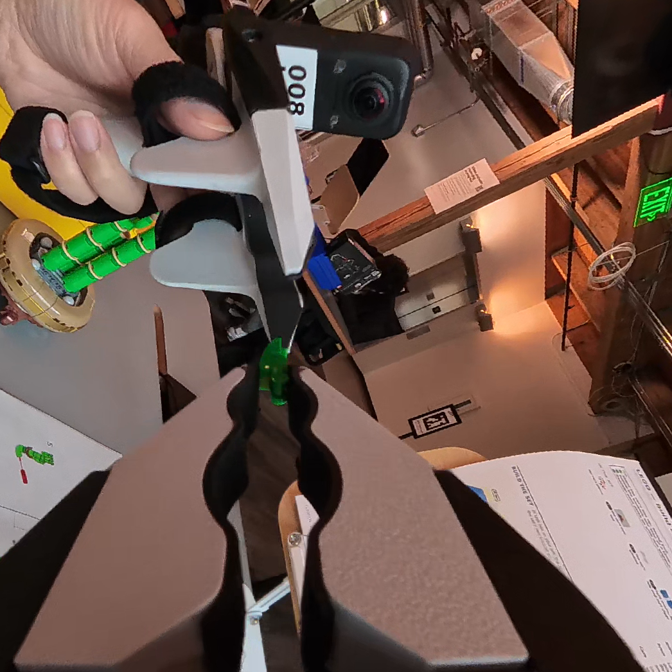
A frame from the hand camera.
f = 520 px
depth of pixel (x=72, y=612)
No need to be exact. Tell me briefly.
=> I'd estimate 6 cm.
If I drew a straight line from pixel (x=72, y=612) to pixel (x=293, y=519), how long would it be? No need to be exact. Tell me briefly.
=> They're about 46 cm apart.
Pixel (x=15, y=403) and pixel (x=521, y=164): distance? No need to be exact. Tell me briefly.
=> My estimate is 385 cm.
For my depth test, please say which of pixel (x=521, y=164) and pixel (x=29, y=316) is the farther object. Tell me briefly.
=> That would be pixel (x=521, y=164).
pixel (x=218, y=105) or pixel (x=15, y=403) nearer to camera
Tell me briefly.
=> Looks like pixel (x=218, y=105).
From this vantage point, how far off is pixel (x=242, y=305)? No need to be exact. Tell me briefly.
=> Roughly 343 cm from the viewpoint.
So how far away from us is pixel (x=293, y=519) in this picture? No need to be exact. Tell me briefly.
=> About 50 cm.
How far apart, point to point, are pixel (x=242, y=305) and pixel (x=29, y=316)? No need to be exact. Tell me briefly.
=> Roughly 303 cm in a straight line.
